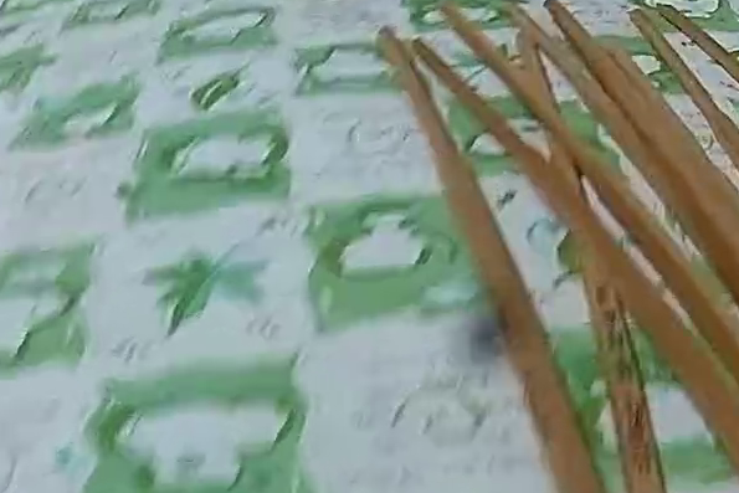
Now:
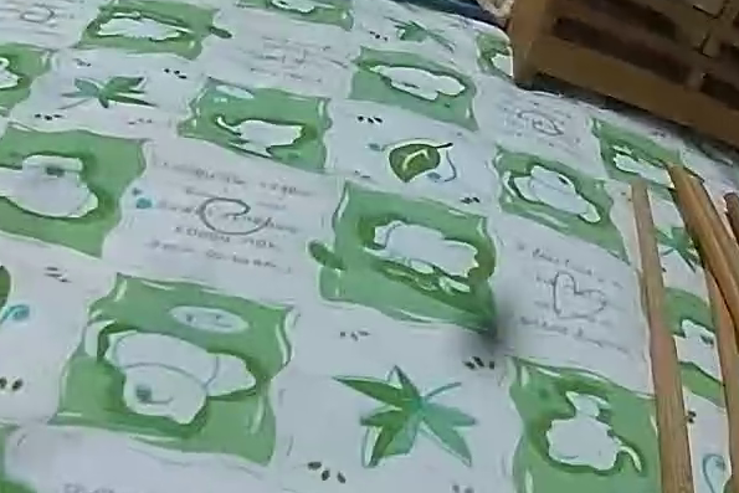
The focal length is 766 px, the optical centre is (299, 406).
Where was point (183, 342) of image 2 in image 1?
[12, 296]
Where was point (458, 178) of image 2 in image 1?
[256, 87]
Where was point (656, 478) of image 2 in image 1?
[467, 258]
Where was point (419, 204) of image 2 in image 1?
[216, 120]
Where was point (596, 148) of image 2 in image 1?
[404, 15]
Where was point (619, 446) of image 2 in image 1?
[424, 243]
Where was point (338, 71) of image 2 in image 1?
[147, 48]
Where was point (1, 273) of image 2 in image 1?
out of view
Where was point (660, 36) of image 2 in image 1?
out of view
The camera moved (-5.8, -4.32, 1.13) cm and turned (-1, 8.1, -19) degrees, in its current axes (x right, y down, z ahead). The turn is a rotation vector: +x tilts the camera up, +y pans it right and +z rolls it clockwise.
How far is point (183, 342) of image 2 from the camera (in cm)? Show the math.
Same point in image 1: (12, 296)
Lens distortion: too large to triangulate
Depth ≈ 15.9 cm
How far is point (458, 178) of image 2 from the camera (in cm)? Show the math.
Same point in image 1: (256, 87)
Lens distortion: too large to triangulate
Depth ≈ 21.7 cm
